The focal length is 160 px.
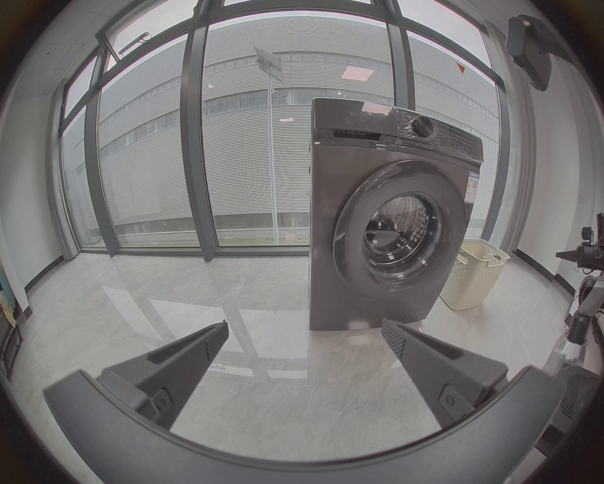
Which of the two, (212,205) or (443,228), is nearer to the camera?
(443,228)

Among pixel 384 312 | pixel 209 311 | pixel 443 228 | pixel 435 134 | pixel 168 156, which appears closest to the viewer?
pixel 435 134

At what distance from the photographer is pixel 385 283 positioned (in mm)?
543

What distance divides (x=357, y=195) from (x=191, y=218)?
4.384 ft

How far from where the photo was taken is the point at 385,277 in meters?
0.536

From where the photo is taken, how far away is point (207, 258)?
1.208 metres

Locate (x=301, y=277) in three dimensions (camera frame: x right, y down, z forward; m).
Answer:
(-0.002, 0.231, 1.042)

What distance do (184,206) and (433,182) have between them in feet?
5.131

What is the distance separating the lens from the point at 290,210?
47.82 inches

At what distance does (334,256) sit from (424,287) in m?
0.439

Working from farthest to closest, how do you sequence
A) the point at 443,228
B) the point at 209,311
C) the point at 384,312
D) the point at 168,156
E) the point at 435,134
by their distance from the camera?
the point at 168,156
the point at 209,311
the point at 384,312
the point at 443,228
the point at 435,134

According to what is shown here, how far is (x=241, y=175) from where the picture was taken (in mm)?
1091

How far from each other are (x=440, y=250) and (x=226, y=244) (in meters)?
1.429

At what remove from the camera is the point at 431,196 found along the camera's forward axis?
40.5 cm

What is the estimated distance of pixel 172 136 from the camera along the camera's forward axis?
908mm

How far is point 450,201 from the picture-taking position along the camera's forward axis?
0.405 m

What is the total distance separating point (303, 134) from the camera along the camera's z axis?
3.200 feet

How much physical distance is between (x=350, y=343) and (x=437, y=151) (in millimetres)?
757

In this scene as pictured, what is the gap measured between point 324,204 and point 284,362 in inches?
23.28

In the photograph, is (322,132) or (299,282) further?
(299,282)

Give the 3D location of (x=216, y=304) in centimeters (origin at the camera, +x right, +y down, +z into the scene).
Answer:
(-46.9, 35.1, 80.8)

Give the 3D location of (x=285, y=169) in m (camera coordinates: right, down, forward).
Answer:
(-0.111, -0.497, 1.083)

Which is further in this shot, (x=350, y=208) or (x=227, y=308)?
(x=227, y=308)
